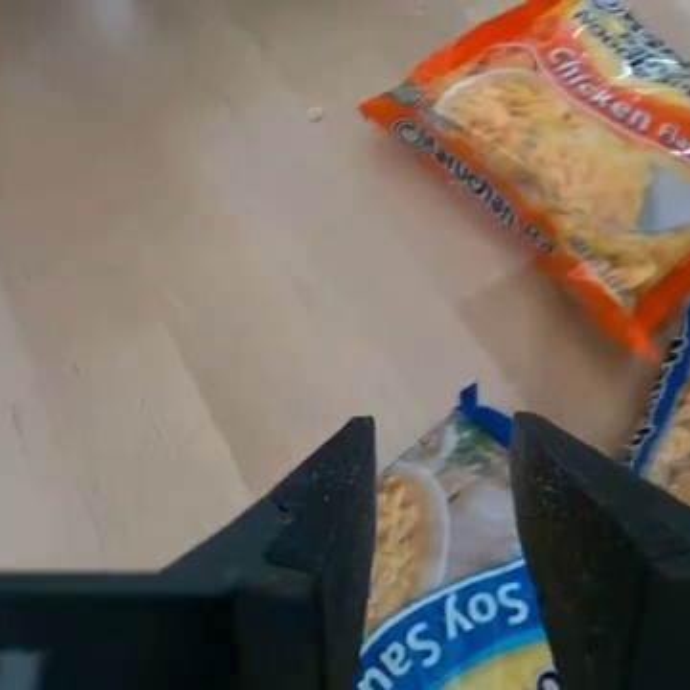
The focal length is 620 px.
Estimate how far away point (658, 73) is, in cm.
22.8
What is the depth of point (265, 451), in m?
0.202
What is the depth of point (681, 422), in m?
0.180
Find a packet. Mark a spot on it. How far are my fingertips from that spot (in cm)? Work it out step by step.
Where the fingertips would meet: pixel (441, 451), depth ~ 10.9 cm
Packet: pixel (564, 117), depth ~ 21.7 cm
Ahead = object depth - fingertip depth = 21.7 - 10.9 = 10.8 cm
Right of the fingertips ~ 5.4 cm
Down from the fingertips ~ -9.8 cm
Straight-line distance = sqrt(ahead**2 + right**2 + down**2) = sqrt(10.8**2 + 5.4**2 + (-9.8)**2) = 15.6 cm
